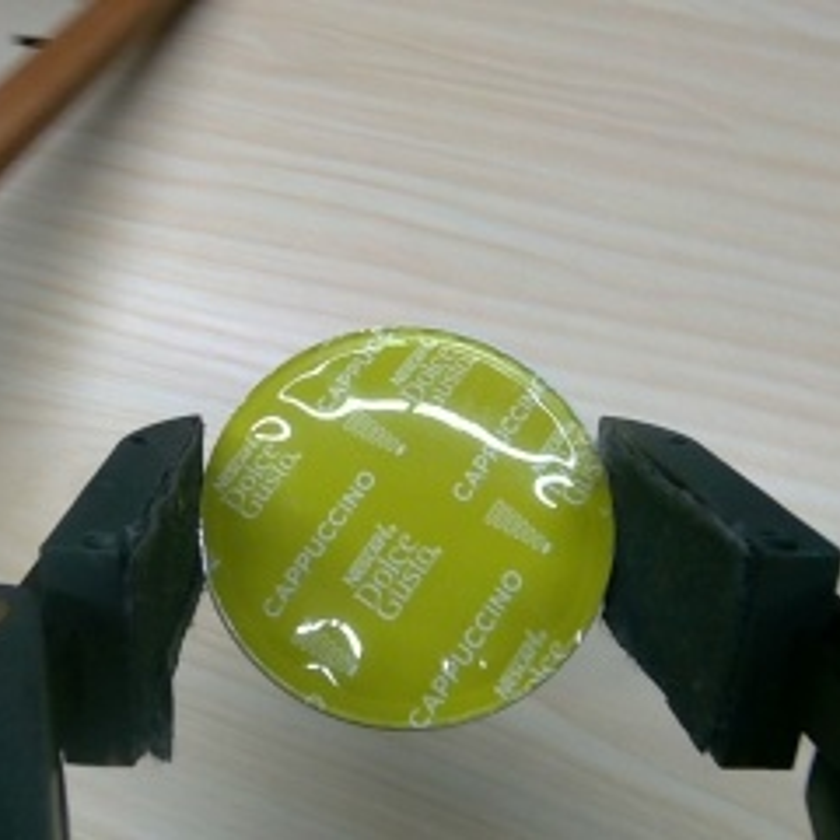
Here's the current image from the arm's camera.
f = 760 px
The distance between the lens and the green-lidded cappuccino capsule near column 411, row 526 is 3 in.
The width of the green-lidded cappuccino capsule near column 411, row 526 is 2 in.
